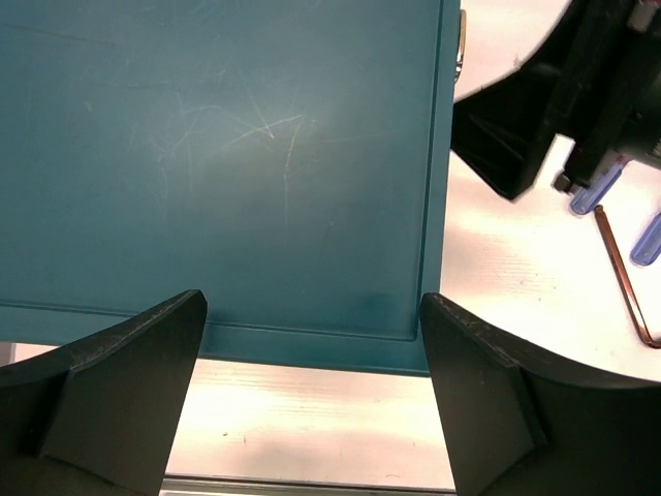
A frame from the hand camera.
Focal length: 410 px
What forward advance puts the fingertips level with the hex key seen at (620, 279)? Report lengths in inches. about 6.3 in
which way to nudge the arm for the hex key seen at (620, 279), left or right right
